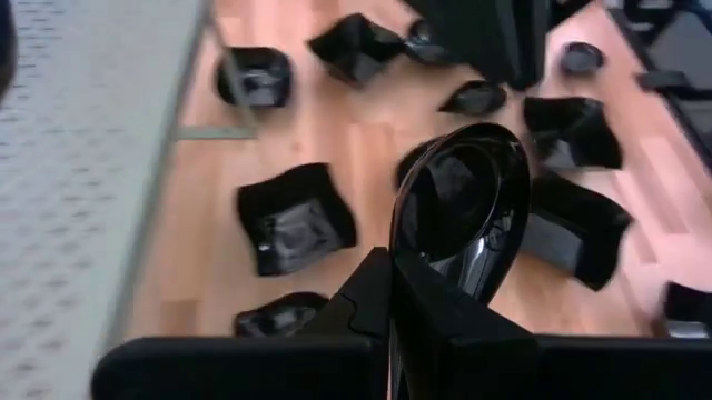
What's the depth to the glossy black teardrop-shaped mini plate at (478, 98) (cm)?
39.1 cm
